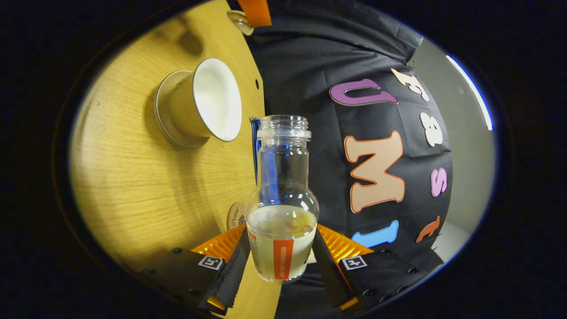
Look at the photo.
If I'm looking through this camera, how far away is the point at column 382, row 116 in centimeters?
56.3 cm

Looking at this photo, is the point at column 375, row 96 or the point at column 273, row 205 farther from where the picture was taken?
The point at column 375, row 96

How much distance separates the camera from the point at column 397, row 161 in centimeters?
54.4 cm

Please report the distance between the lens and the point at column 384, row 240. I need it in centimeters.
51.3 cm

